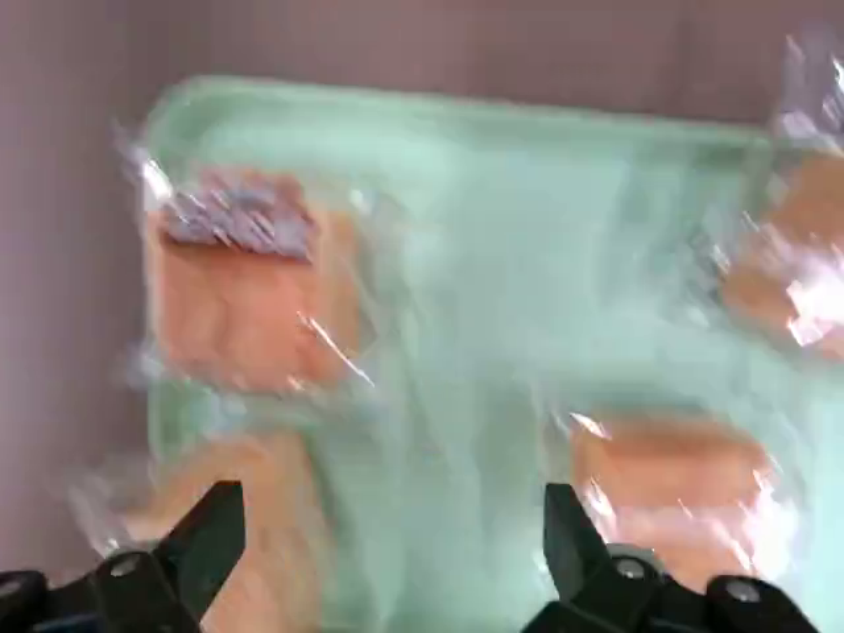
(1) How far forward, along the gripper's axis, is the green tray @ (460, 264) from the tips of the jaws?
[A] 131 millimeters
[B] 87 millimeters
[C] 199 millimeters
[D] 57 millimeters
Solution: [B] 87 millimeters
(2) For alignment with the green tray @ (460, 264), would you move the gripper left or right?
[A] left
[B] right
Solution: [B] right
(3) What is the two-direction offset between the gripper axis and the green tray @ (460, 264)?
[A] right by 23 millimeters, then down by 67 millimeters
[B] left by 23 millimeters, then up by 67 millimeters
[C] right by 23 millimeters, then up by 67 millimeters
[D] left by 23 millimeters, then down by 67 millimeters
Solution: [C] right by 23 millimeters, then up by 67 millimeters
